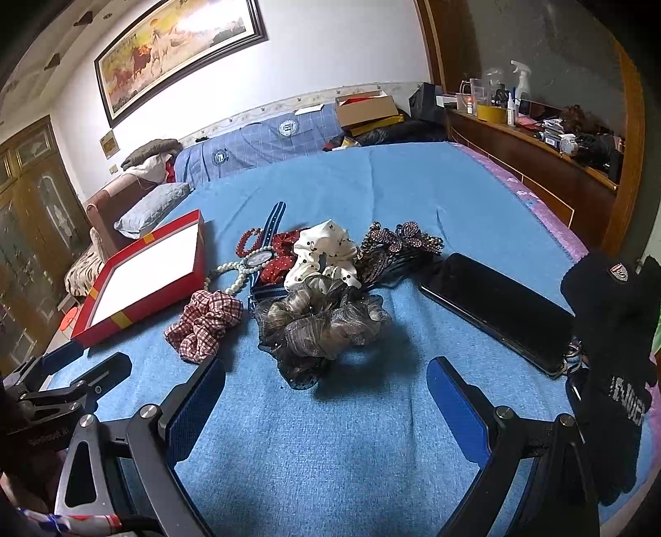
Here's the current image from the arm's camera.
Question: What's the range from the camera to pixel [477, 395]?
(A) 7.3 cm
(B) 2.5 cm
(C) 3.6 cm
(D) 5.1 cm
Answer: A

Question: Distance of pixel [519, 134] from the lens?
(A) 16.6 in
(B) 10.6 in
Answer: A

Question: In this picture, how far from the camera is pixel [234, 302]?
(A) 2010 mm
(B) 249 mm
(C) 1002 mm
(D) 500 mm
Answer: B

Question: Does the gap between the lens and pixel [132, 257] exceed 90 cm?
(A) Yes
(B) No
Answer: B

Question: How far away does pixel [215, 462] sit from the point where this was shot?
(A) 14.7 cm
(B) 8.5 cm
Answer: A

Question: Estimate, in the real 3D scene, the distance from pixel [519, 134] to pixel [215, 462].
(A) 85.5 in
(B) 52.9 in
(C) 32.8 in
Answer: C

